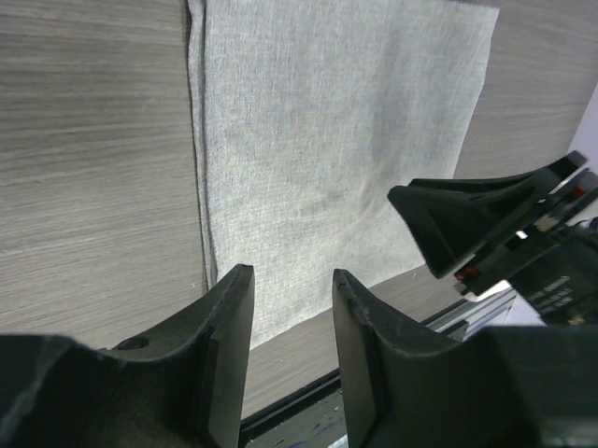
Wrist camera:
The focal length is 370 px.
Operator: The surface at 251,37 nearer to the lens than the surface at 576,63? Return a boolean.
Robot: True
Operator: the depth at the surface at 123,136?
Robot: About 186 mm.
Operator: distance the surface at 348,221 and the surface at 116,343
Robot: About 195 mm.
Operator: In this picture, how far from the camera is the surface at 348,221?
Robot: About 313 mm.
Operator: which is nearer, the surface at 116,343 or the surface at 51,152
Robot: The surface at 51,152.
